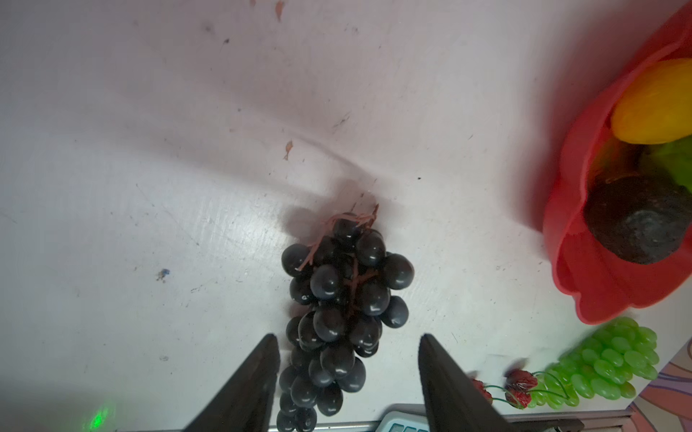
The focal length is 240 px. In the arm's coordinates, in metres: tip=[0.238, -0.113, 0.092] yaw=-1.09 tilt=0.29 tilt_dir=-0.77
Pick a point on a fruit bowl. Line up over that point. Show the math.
Fruit bowl: pixel (609, 284)
Where the gripper would land: (325, 287)
Offset right in the picture ≈ 0.278 m
Offset up in the picture ≈ -0.065 m
Picture right, in the arm's axes = (cos(yaw), sin(yaw)) = (cos(-1.09), sin(-1.09)) = (0.462, -0.887)
Picture up, in the arm's axes = (-sin(yaw), cos(yaw)) = (0.887, 0.462)
Move = offset right × picture right + offset up × picture up = 0.278 × (0.462, -0.887) + (-0.065) × (0.887, 0.462) = (0.071, -0.277) m
New position = tip + move = (0.238, -0.113) + (0.071, -0.277) = (0.309, -0.390) m
Length of the move = √(0.071² + (-0.277)²) = 0.286 m
Lined up already (within 0.02 m)? 0.286 ≥ 0.02, so no
